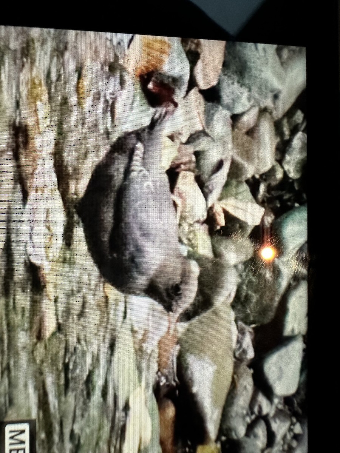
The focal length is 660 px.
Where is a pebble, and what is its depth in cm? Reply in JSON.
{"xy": [237, 403], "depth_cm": 49.2}
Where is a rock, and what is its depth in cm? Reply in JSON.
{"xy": [208, 362], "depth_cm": 48.8}
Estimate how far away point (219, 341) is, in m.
0.490
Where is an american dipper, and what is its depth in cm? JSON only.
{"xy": [138, 220], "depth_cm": 48.4}
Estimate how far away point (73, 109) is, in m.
0.478
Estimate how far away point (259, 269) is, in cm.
49.8
